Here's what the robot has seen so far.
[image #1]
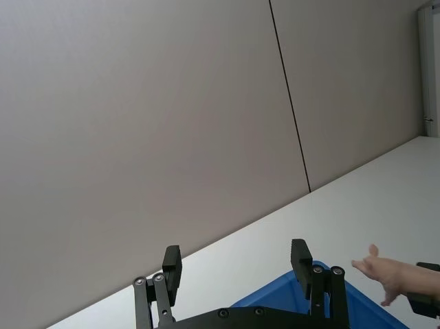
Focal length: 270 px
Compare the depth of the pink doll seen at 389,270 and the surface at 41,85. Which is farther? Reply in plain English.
As for the pink doll seen at 389,270 and the surface at 41,85, the farther away is the surface at 41,85.

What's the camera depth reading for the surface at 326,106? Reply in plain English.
The surface at 326,106 appears at a camera distance of 667mm.

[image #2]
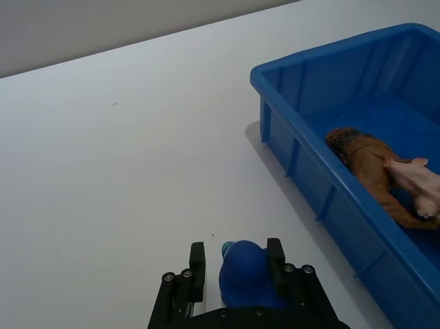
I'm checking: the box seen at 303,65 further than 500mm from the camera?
no

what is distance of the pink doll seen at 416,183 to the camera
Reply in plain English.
From the lens, the pink doll seen at 416,183 is about 178mm away.

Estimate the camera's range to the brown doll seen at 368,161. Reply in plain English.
In camera coordinates, the brown doll seen at 368,161 has a depth of 201mm.

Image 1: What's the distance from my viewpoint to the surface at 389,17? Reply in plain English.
The surface at 389,17 is at a depth of 686mm.

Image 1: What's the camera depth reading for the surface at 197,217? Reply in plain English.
The surface at 197,217 sits 583mm from the camera.

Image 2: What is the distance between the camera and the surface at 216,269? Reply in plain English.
The camera is separated from the surface at 216,269 by 195mm.

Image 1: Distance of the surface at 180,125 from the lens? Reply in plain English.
The camera depth at the surface at 180,125 is 534mm.

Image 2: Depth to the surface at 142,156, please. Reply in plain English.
The z-distance from the camera to the surface at 142,156 is 265mm.

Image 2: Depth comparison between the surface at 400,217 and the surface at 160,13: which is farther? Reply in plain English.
Between the surface at 400,217 and the surface at 160,13, the more distant from the lens is the surface at 160,13.

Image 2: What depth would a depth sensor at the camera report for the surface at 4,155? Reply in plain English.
Seen from the camera, the surface at 4,155 lies at a depth of 274mm.

